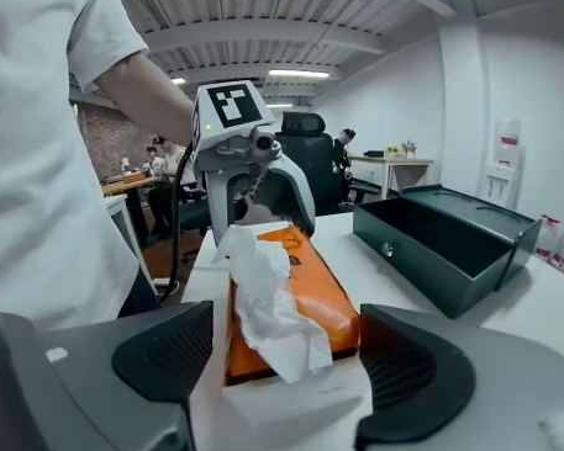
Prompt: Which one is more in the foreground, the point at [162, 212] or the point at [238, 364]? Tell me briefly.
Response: the point at [238, 364]

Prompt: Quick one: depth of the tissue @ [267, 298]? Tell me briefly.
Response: Close to 0.083 m.

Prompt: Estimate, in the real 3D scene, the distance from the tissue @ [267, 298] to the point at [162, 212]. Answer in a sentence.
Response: I get 2.600 m.

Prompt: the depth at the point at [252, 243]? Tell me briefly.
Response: Approximately 0.093 m.

